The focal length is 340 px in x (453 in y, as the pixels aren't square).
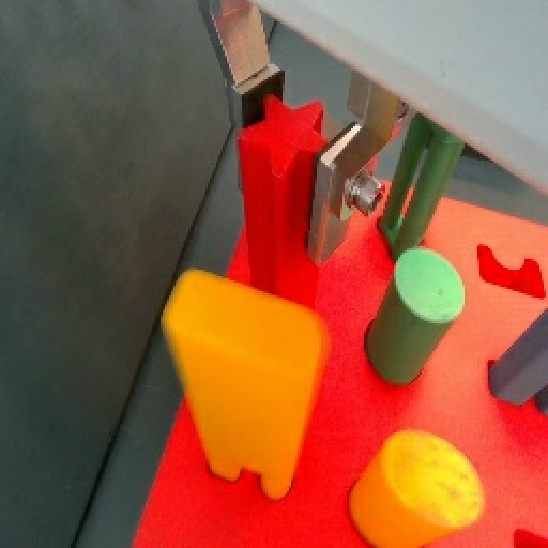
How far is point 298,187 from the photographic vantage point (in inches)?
4.92

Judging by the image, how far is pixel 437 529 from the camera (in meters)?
0.11

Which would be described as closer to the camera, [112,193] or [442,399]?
[442,399]

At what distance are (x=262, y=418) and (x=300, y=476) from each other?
0.08 meters

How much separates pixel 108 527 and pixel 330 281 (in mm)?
174

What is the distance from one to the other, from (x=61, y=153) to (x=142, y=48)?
11.5cm

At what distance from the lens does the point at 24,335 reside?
7.32 inches

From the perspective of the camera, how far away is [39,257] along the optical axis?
19.9 centimetres

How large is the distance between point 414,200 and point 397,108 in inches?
4.35

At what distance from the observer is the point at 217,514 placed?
155 mm

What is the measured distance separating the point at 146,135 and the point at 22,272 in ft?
0.42

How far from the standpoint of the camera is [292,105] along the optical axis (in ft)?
1.31

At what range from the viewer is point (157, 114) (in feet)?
0.95

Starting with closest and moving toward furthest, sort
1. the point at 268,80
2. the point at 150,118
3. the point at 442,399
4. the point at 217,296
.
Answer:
the point at 217,296 < the point at 268,80 < the point at 442,399 < the point at 150,118

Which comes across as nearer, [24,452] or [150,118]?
[24,452]

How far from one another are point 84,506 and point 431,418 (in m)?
0.20

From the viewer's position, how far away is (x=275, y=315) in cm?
8.4

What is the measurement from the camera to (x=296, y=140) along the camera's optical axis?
0.12 meters

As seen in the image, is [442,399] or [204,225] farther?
[204,225]

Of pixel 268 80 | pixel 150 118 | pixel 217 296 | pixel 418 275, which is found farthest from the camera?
pixel 150 118

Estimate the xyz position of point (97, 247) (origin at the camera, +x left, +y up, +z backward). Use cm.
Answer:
(11.6, 1.5, -22.8)

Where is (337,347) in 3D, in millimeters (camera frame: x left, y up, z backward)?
(-41, -31, -197)

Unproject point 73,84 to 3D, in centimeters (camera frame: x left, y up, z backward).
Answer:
(13.7, 10.2, -23.5)
